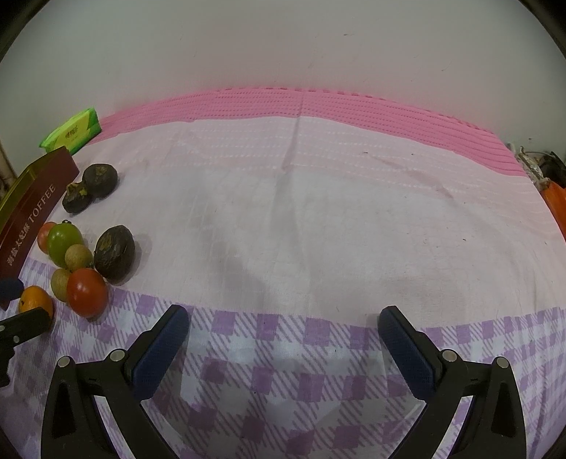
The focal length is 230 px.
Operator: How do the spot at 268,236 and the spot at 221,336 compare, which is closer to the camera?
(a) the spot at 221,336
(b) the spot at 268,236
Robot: (a) the spot at 221,336
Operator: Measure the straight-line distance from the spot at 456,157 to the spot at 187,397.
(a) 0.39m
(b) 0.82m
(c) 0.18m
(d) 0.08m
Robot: (a) 0.39m
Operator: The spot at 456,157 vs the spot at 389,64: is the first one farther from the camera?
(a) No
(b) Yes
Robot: (a) No
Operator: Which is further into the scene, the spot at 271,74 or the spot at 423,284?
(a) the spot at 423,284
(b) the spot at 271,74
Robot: (b) the spot at 271,74
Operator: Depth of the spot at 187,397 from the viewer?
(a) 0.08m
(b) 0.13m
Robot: (a) 0.08m
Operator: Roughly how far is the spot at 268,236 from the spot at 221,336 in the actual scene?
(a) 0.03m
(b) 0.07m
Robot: (b) 0.07m
